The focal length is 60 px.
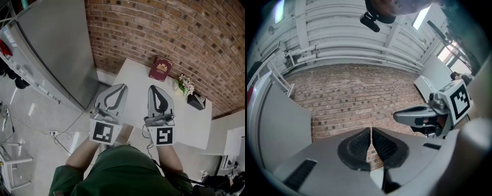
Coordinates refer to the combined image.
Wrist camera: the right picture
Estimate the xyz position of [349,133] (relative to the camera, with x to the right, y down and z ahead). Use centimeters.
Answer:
(-2.9, 5.0, 7.1)

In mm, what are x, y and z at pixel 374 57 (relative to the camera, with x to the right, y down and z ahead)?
(92, -923, 1147)

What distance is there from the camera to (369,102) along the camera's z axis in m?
0.779

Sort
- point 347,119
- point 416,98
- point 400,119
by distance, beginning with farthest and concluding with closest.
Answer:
point 416,98, point 347,119, point 400,119

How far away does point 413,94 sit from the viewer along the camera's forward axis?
1142mm

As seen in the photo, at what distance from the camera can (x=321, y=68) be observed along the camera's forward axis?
0.878m

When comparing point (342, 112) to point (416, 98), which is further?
point (416, 98)

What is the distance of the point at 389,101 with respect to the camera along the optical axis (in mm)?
869

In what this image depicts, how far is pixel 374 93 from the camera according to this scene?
0.876 m

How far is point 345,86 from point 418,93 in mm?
1689

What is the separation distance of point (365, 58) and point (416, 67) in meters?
1.948

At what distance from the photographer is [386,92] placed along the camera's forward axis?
3.086 ft

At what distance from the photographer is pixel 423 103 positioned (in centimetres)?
110.8

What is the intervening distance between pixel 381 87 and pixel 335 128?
873 millimetres

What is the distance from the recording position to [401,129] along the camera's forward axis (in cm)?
67.8

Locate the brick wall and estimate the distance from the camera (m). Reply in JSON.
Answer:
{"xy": [350, 95], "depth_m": 0.755}

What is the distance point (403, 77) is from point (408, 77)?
0.278 meters

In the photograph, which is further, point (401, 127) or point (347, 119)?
point (401, 127)
